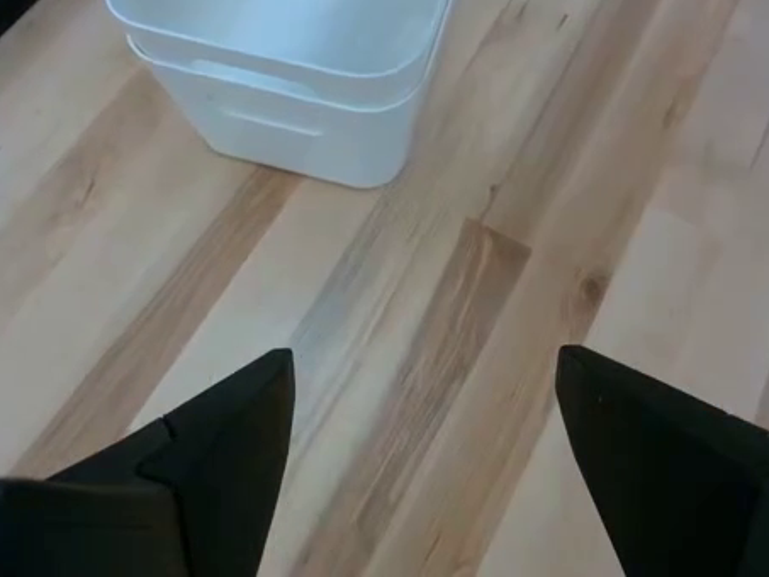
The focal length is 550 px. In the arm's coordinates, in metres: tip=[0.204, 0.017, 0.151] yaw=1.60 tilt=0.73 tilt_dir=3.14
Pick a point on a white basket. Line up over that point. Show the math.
White basket: at (299, 100)
Where the gripper would land: (388, 446)
Offset right in the image: about -0.041 m
Offset up in the image: about 0.137 m
Image right, in the arm's axes = (cos(yaw), sin(yaw)) = (cos(1.60), sin(1.60)) = (-0.029, 1.000)
Image up, in the arm's axes = (-sin(yaw), cos(yaw)) = (-1.000, -0.029)
Move = offset right * image right + offset up * image up = -0.041 * (-0.029, 1.000) + 0.137 * (-1.000, -0.029) = (-0.136, -0.045) m
Goal = tip + move = (0.204, 0.017) + (-0.136, -0.045) = (0.068, -0.028) m
Distance to move = sqrt((-0.136)^2 + (-0.045)^2) = 0.143 m
Lined up to begin with (within 0.02 m)? 0.143 >= 0.02, so no
